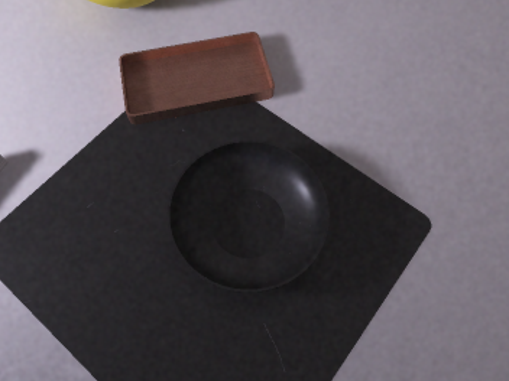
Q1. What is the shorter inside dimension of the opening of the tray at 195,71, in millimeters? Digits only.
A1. 70

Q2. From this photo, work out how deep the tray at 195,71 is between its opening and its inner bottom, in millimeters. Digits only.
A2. 12

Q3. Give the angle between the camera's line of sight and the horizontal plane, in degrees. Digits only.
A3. 67

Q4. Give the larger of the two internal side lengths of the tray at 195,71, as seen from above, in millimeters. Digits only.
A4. 135

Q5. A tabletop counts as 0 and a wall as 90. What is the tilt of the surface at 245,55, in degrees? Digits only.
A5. 0

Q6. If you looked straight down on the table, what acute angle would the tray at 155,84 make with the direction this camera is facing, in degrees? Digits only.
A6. 75

